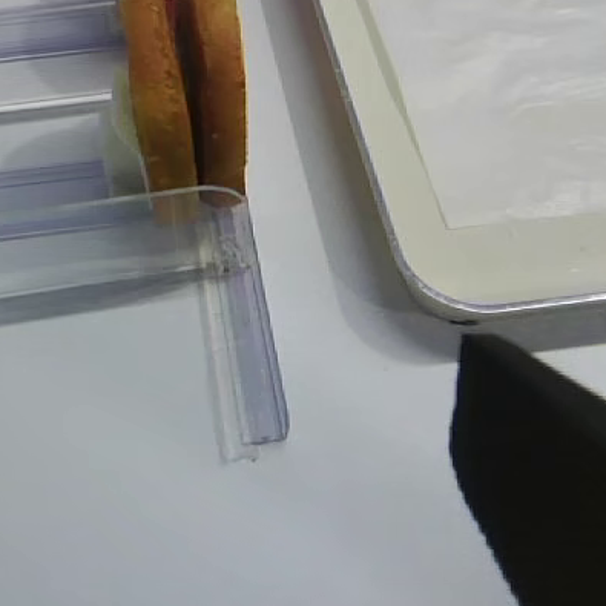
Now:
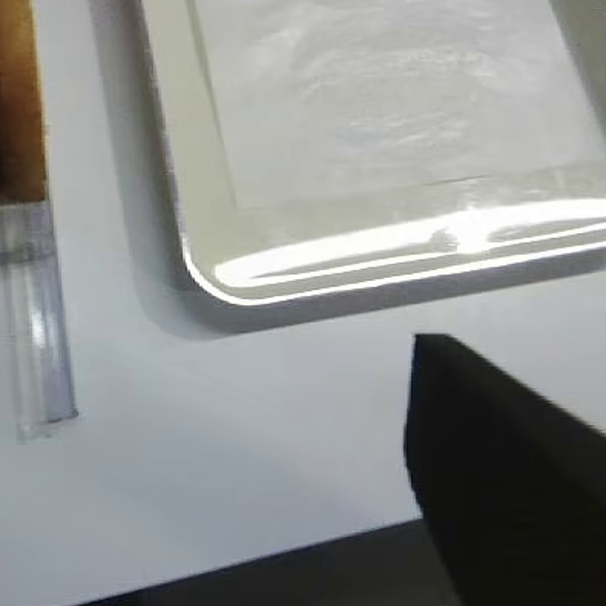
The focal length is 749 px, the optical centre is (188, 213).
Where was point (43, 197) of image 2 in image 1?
[243, 189]
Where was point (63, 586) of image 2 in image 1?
out of view
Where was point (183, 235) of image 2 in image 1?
[393, 238]
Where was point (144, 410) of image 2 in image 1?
[361, 436]
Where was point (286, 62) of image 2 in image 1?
[485, 86]
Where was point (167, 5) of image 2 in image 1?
[354, 42]
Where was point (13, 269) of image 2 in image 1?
[207, 284]
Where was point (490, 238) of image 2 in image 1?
out of view
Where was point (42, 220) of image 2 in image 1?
[236, 237]
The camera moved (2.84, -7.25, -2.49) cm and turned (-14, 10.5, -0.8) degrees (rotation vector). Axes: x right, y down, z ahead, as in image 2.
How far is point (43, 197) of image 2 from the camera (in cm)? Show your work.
Match in image 1: (243, 189)
Lens distortion: small
Corrected for the turn = (243, 189) rotated by (14, -10.5, 0.8) degrees = (106, -1)
Disparity in y = -1 - 197 = -198 px
Pixels from centre = -1 - 213 = -214 px
Depth = (focal length * move down - pixels from centre * move ahead) / disparity = (749 * (-7.25) - (-214) * (-2.49)) / (-198) = (-5430.25 - 532.86) / (-198) = -5963.11 / (-198) = 30.1 cm
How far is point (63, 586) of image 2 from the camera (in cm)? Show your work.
Match in image 1: out of view, so can't triangulate
Depth: about 29.7 cm
